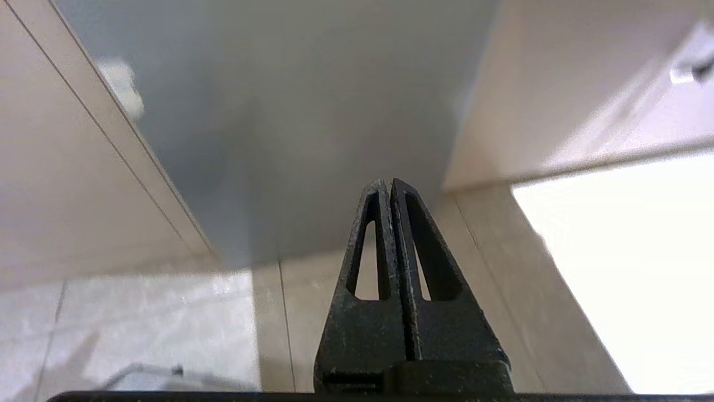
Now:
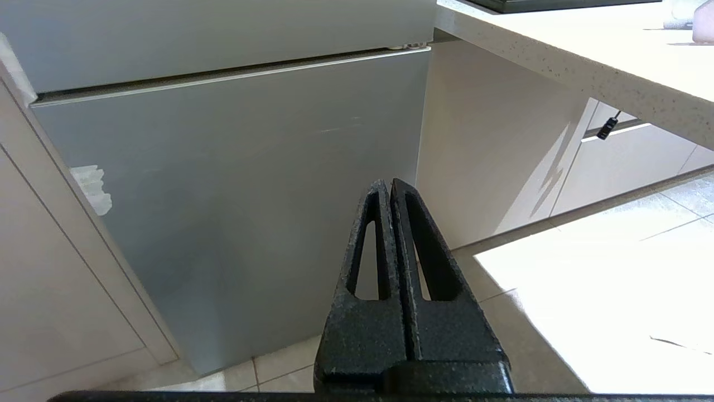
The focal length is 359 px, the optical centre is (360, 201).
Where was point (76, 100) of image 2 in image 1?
out of view
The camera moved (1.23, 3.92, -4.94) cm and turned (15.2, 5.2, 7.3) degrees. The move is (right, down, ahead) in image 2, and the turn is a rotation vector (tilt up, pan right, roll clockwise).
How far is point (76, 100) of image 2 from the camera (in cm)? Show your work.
Match in image 1: out of view, so can't triangulate
Depth ~ 51.2 cm
